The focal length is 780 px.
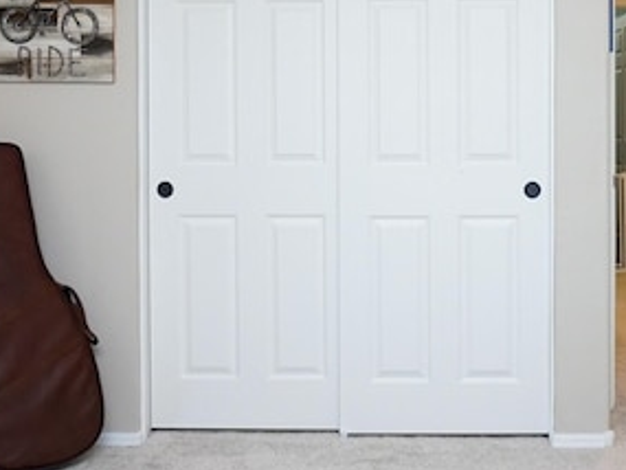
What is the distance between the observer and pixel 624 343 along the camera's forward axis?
163 inches

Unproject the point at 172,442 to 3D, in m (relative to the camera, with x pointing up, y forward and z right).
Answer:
(-0.75, 3.09, -0.50)

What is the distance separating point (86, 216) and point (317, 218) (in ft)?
2.78

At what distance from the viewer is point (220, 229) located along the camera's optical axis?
3.05 meters

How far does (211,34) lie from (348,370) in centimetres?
137

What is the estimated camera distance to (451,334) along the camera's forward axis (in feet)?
9.65

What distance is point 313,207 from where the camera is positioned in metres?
2.99

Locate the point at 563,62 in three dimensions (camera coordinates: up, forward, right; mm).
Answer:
(625, 2690, 911)

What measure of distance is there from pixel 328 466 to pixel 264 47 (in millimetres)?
1524

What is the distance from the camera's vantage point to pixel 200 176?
303 centimetres

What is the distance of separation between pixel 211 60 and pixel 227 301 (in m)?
0.92

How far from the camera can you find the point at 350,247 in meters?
2.95

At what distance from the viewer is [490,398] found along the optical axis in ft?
9.63

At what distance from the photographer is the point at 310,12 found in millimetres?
2888

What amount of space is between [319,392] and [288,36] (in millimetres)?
1359

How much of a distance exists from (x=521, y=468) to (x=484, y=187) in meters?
0.98

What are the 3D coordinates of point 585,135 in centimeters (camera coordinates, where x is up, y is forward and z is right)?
(36, 271, 99)

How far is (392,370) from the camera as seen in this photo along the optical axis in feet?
9.84
